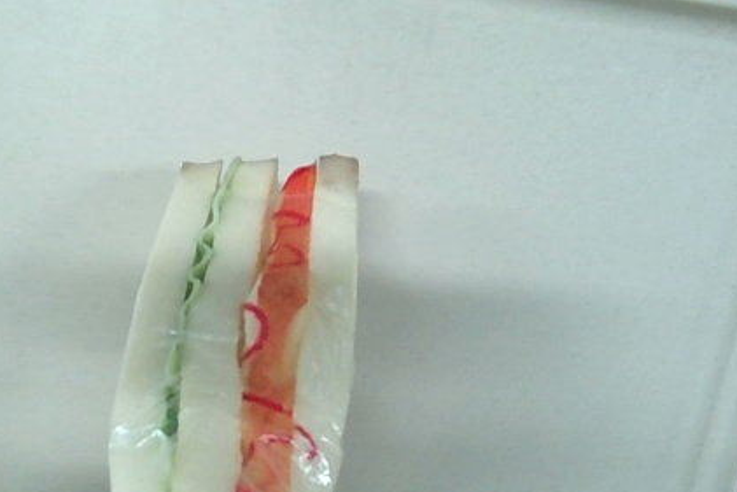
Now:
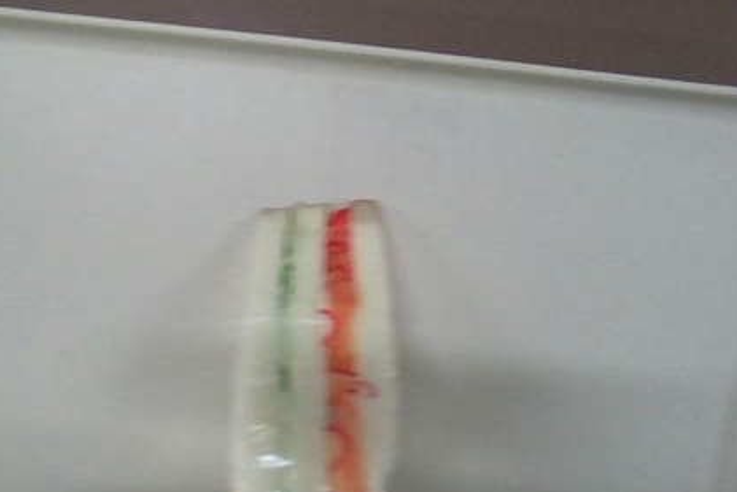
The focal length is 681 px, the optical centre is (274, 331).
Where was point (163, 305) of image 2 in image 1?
[71, 265]
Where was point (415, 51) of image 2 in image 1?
out of view
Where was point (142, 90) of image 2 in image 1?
out of view
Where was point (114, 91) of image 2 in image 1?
out of view
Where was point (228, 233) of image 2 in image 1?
[151, 174]
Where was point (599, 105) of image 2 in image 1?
[598, 19]
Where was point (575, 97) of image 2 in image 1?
[570, 7]
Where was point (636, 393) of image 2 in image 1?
[621, 355]
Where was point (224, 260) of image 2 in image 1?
[148, 207]
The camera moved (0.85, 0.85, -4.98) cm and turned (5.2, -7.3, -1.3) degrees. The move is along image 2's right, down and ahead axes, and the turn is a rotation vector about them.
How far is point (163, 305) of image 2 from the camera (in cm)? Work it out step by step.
Same point in image 1: (71, 265)
Lens distortion: small
Corrected for the turn = (71, 265) rotated by (-5.2, 7.3, 1.3) degrees = (164, 325)
Shift in y = 325 - 305 = 20 px
Pixels from centre = 325 - 331 = -6 px
Depth = (focal length * move down - pixels from centre * move ahead) / shift = (681 * 0.85 - (-6) * (-4.98)) / 20 = (578.85 - 29.88) / 20 = 548.97 / 20 = 27.4 cm
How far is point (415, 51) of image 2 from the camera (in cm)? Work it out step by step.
Same point in image 1: out of view, so can't triangulate
Depth: about 25.6 cm
